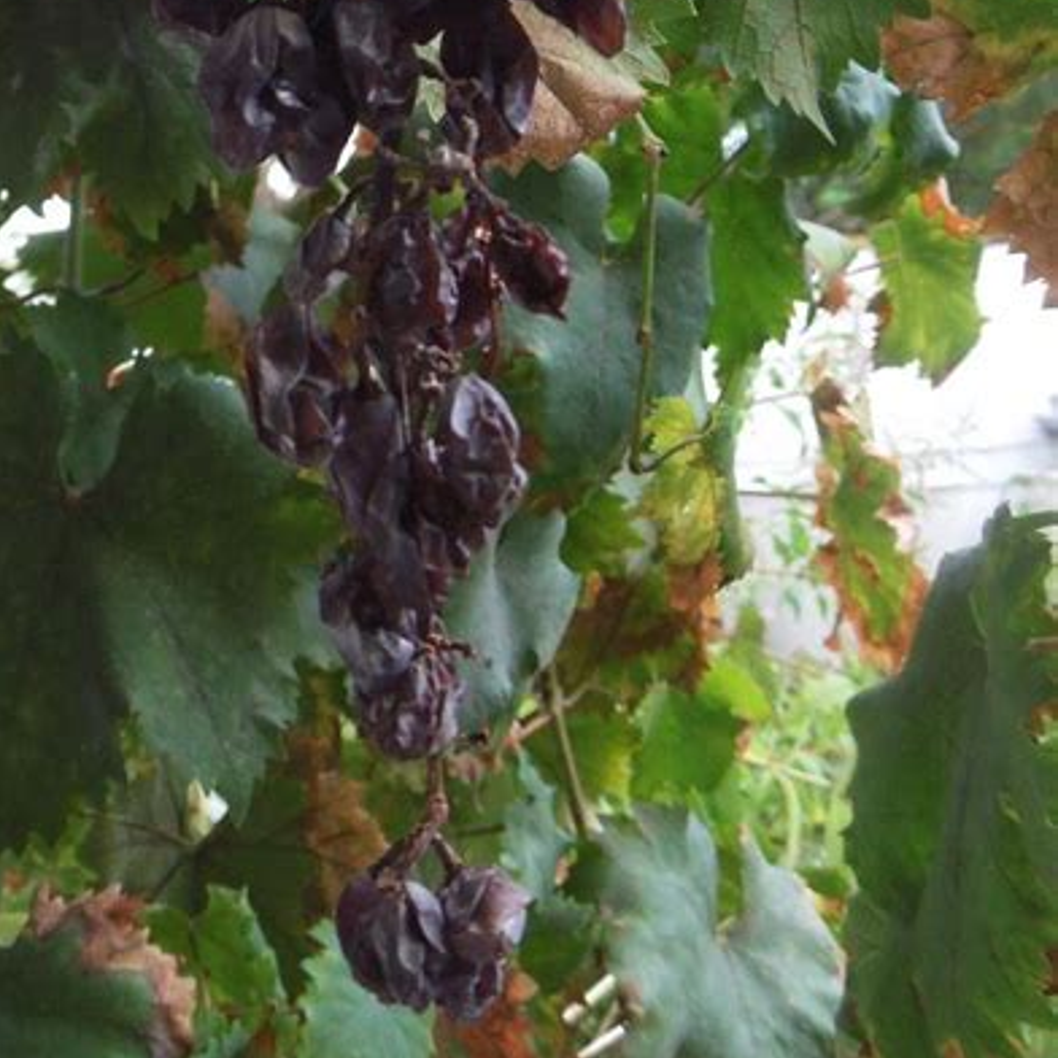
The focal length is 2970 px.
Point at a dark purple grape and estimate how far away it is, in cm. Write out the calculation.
Location: (468, 473)
Edge pixels: (449, 568), (487, 381)
Apparent size = √((487 - 449)² + (568 - 381)²) = 191 px
Actual size ≈ 2.0 cm
Distance = focal length × actual size / apparent size = 2970 × 2.0 / 191 = 31.1 cm
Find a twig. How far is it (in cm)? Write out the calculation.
Location: (646, 298)
Edge pixels: (638, 473), (643, 122)
Apparent size = √((643 - 638)² + (473 - 122)²) = 351 px
Actual size ≈ 5.0 cm
Distance = focal length × actual size / apparent size = 2970 × 5.0 / 351 = 42.3 cm
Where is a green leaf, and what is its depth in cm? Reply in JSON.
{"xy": [71, 587], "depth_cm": 42.5}
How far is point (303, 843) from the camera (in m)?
0.48
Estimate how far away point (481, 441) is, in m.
0.30
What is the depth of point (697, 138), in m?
0.50
